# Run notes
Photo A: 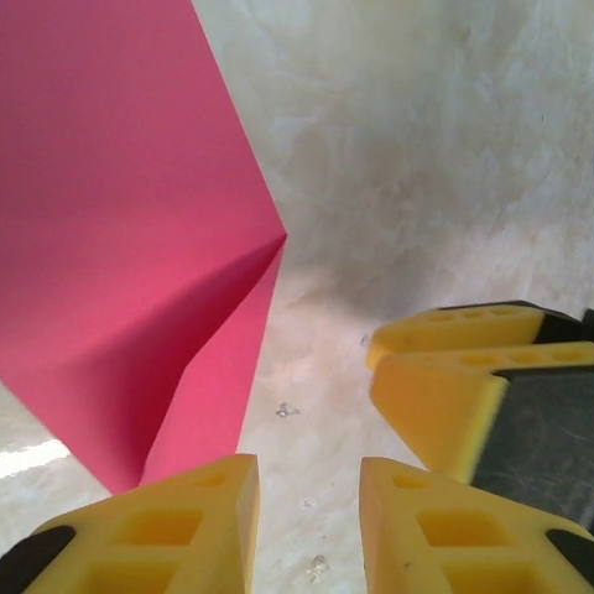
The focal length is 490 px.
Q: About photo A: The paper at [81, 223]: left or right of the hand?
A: Left, that's it.
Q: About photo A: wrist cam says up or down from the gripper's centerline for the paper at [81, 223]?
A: Up, in its own frame.
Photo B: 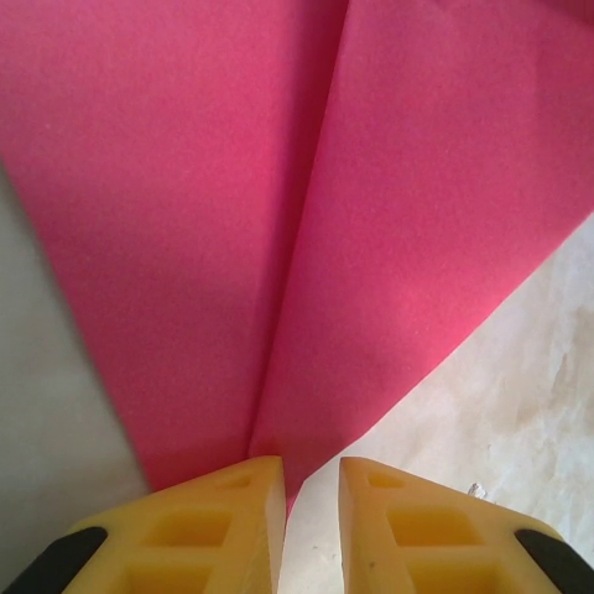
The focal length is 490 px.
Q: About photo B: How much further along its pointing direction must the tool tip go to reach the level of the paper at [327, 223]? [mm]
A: About 8 millimetres.
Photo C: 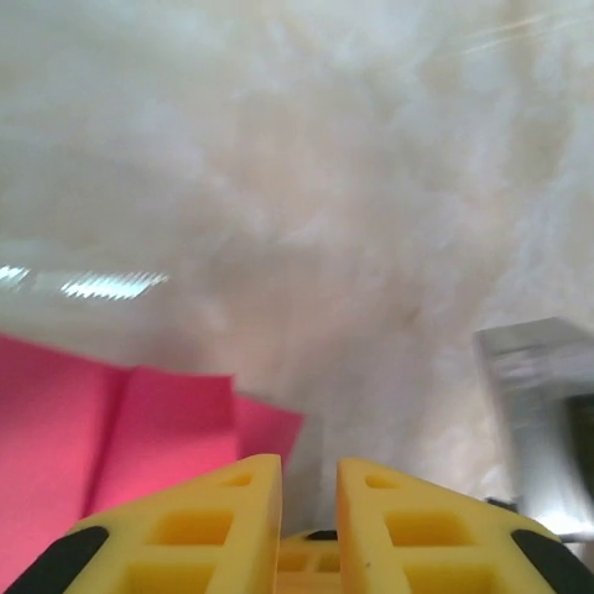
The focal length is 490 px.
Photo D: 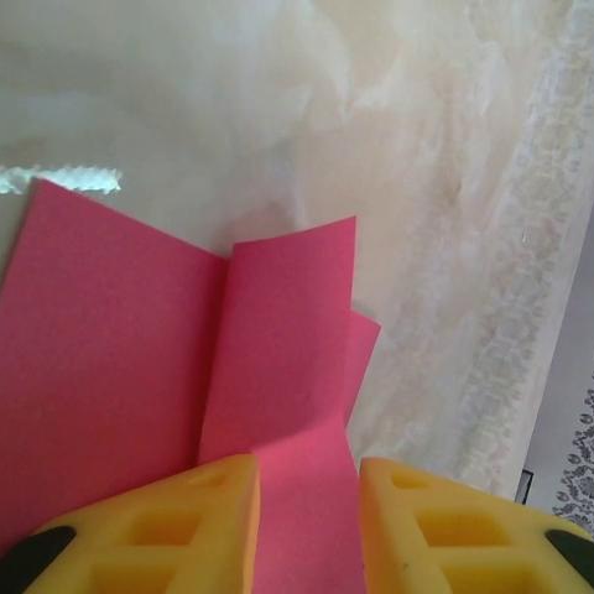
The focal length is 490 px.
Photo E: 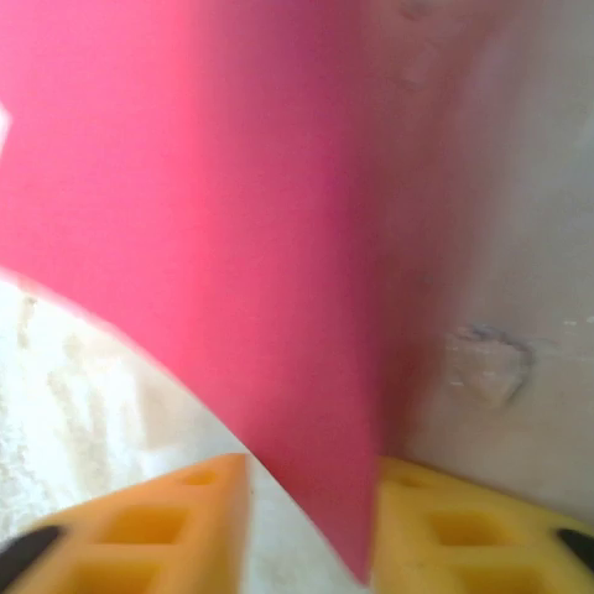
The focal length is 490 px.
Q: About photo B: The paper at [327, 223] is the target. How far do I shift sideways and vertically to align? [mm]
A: I'd say 3 millimetres right and 48 millimetres up.
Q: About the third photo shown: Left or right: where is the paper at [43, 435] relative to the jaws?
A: Pretty sure it's left.
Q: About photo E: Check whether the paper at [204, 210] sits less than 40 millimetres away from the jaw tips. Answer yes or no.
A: no
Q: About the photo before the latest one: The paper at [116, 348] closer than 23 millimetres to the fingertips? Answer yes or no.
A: no
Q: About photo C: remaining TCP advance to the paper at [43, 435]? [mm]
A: Something like 12 millimetres.
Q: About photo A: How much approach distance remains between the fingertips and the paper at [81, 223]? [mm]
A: I'd say 52 millimetres.
